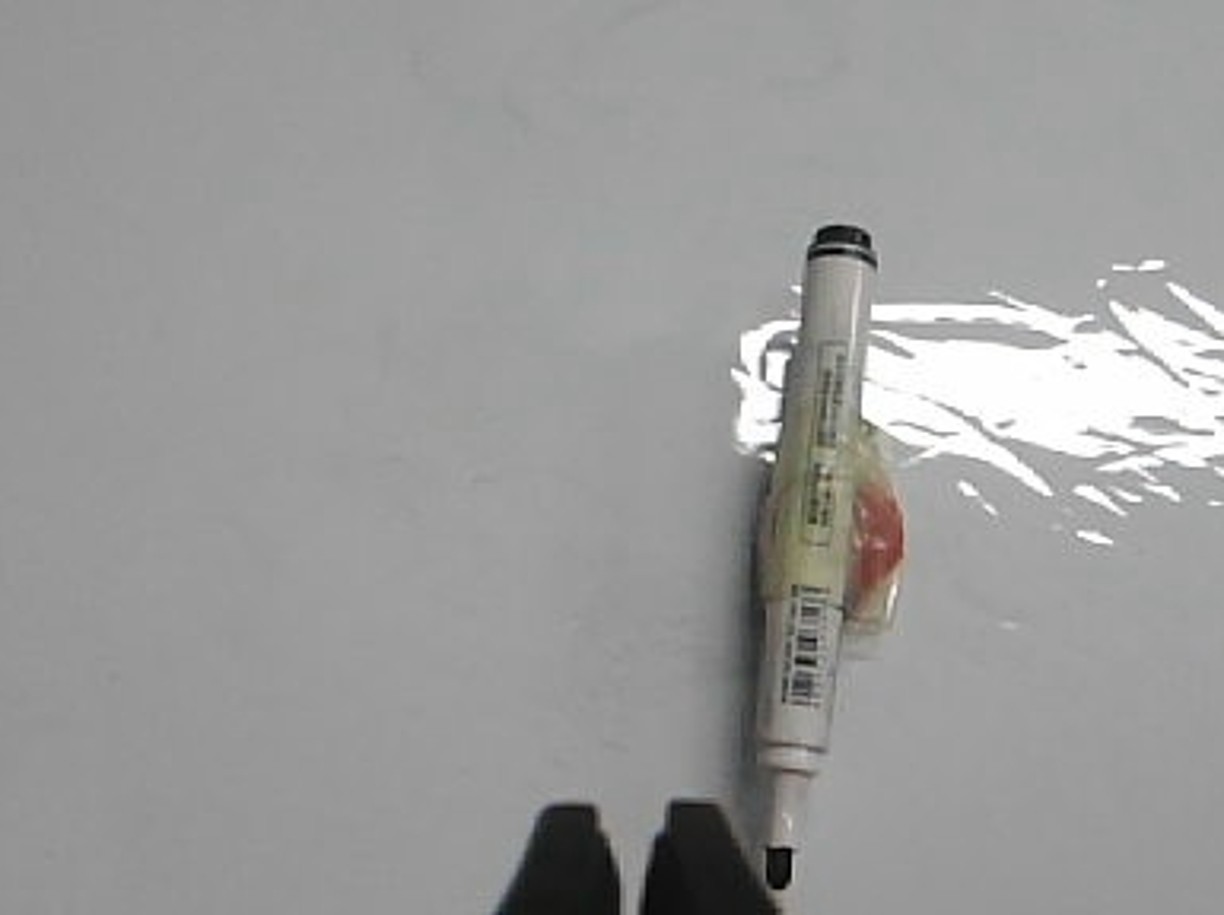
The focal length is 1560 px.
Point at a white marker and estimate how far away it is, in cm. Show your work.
Pixel: (809, 509)
Edges: (759, 553), (851, 560)
Apparent size = sqrt((851 - 759)**2 + (560 - 553)**2) = 92 px
Physical size ~ 1.9 cm
Distance = focal length * physical size / apparent size = 1560 * 1.9 / 92 = 32.2 cm
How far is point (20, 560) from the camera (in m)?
0.334
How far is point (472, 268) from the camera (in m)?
0.368
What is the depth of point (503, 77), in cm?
39.0
